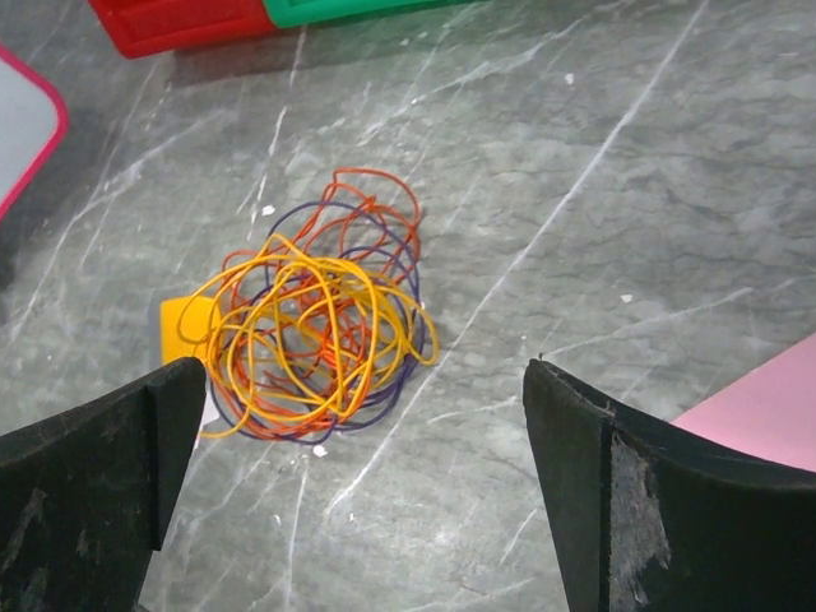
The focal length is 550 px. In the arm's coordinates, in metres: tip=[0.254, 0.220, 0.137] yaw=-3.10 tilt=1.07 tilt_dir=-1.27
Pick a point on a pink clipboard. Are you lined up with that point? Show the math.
Pink clipboard: pixel (814, 413)
Where the gripper would land if lowered straight down: (485, 377)
Gap right in the picture ≈ 0.128 m
Gap up in the picture ≈ -0.014 m
Picture right, in the arm's axes = (cos(yaw), sin(yaw)) = (cos(-3.10), sin(-3.10)) = (-0.999, -0.042)
Picture up, in the arm's axes = (-sin(yaw), cos(yaw)) = (0.042, -0.999)
Move = gap right · picture right + gap up · picture up = 0.128 · (-0.999, -0.042) + (-0.014) · (0.042, -0.999) = (-0.128, 0.009) m
Goal = tip + move = (0.254, 0.220) + (-0.128, 0.009) = (0.126, 0.229) m
Distance to move = √((-0.128)² + 0.009²) = 0.128 m
Lined up (within 0.02 m)? 0.128 ≥ 0.02, so no
